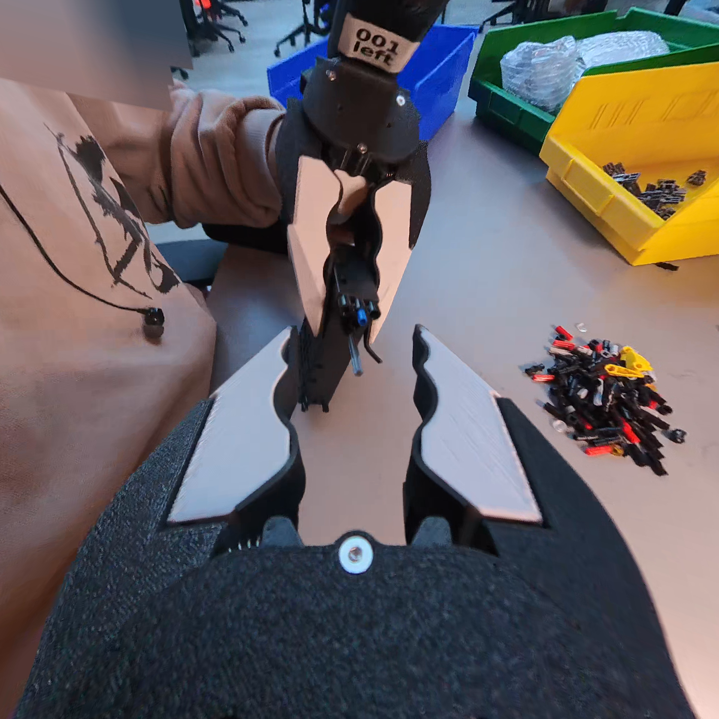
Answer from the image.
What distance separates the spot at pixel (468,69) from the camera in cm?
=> 68.2 cm
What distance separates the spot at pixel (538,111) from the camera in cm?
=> 41.6 cm
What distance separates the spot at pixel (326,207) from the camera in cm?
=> 17.3 cm
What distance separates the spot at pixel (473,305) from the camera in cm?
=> 29.6 cm
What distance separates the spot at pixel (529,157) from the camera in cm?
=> 45.1 cm
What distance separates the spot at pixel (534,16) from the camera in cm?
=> 279.2 cm
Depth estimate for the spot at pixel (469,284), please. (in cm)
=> 31.1 cm
